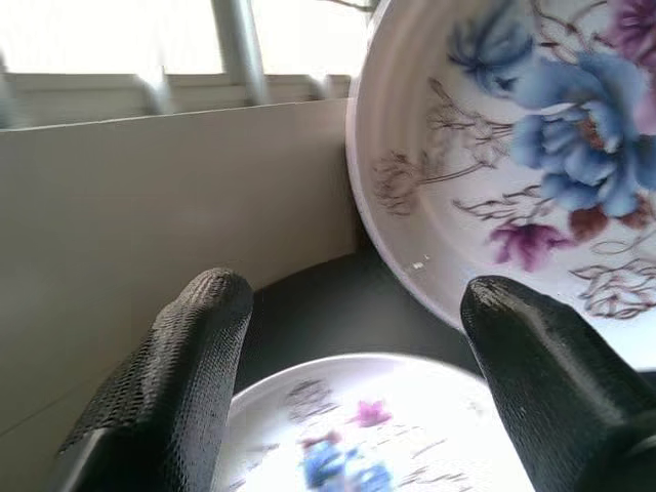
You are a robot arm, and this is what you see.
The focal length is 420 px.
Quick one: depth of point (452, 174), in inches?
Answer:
about 8.3 inches
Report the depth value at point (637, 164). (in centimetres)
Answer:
about 16.6 centimetres
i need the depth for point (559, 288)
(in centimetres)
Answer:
about 18.9 centimetres
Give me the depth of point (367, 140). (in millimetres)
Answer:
about 205 millimetres
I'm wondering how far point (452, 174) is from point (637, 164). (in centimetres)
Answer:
about 7.6 centimetres
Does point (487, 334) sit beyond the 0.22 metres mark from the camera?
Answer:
no
